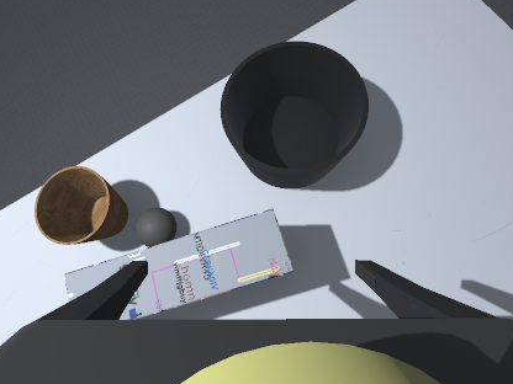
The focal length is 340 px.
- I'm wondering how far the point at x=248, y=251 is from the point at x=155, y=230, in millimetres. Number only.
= 110
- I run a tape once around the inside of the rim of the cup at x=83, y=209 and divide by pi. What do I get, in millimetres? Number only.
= 66
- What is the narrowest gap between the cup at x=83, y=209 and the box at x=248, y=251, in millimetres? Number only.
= 27
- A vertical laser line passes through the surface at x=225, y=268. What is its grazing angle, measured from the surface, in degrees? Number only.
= 90
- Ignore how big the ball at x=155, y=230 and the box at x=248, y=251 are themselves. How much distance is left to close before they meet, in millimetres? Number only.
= 10
